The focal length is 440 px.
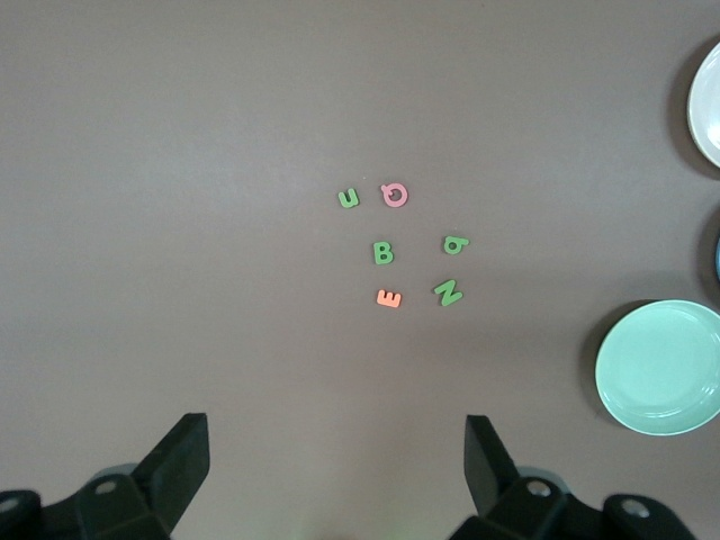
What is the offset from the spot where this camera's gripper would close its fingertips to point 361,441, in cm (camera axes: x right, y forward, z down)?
(0.7, 50.0, 19.2)

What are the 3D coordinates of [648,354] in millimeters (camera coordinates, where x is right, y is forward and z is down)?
(414, 628, 116)

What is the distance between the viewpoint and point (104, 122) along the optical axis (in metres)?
0.614

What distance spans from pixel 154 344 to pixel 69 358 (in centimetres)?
13.8

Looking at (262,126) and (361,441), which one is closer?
(262,126)

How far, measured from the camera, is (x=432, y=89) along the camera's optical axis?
1.948 feet

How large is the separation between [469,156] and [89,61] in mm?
547

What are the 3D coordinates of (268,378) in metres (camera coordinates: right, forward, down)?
(-0.144, 0.656, 0.156)

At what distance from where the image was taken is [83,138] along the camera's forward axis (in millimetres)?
618

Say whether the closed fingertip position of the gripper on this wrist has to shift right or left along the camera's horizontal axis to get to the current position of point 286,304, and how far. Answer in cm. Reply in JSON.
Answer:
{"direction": "left", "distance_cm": 10.3}

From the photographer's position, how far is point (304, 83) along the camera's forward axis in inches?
23.55

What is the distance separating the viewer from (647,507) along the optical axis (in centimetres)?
9.4

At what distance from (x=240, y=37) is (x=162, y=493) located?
622 mm

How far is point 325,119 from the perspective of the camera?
60.4cm

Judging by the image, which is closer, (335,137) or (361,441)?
(335,137)

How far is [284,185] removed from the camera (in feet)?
2.025

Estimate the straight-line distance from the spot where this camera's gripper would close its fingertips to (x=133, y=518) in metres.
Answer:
0.085

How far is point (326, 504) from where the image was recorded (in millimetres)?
681

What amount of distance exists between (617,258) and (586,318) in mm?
96

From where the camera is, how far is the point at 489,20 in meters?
0.580

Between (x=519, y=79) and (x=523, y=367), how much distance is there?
40.6cm

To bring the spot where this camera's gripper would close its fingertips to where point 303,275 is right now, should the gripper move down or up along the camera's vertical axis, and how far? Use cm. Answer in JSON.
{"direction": "up", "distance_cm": 6.2}

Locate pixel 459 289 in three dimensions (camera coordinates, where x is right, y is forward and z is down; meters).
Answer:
(0.138, 0.629, 0.021)

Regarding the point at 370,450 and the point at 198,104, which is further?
the point at 370,450

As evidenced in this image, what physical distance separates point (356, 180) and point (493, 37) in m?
0.265
